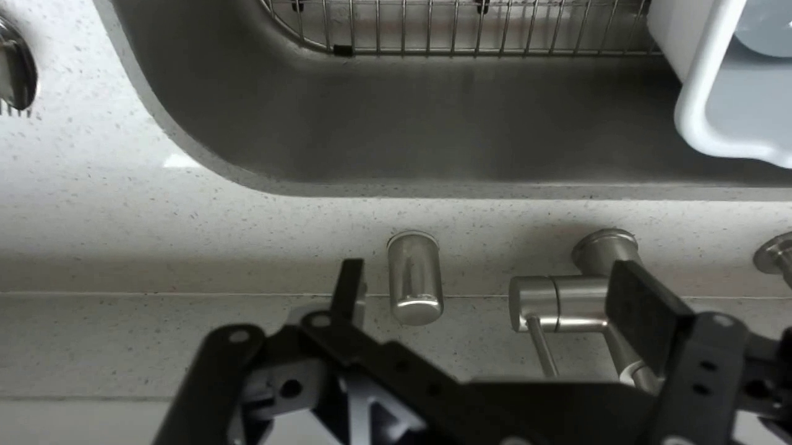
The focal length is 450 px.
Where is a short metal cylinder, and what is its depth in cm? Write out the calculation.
Position in the image: (413, 254)
Edge pixels: (410, 231), (418, 325)
Span in the image = sqrt((418 - 410)^2 + (325 - 231)^2) = 94 px
Actual span ≈ 7.8 cm
Distance = focal length * actual span / span in the image = 450 * 7.8 / 94 = 37.3 cm
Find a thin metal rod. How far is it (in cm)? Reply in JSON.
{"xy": [534, 326], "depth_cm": 33.6}
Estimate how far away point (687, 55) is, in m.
0.361
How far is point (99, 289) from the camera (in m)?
0.441
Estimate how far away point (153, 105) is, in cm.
30.8
